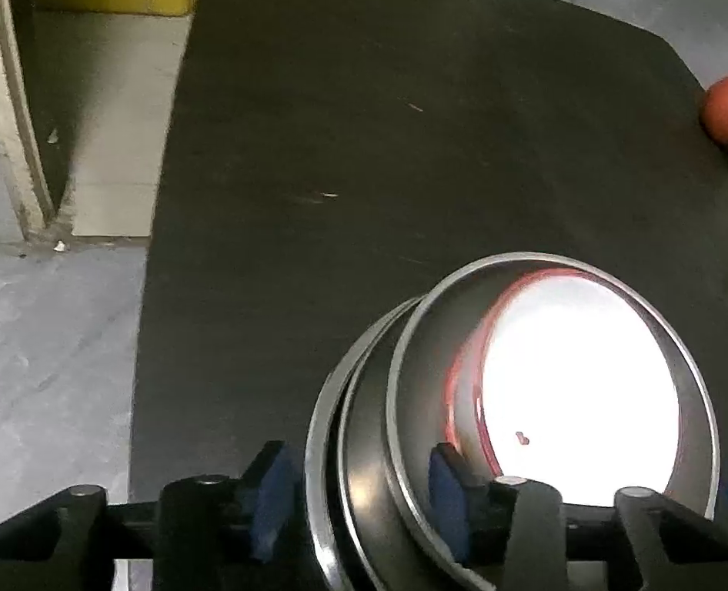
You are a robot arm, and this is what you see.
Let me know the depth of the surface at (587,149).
About 35.6cm
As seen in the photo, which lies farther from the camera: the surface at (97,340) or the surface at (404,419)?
The surface at (97,340)
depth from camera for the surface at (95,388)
About 92.9cm
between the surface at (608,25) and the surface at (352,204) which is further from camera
The surface at (608,25)
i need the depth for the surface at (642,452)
About 14.8cm
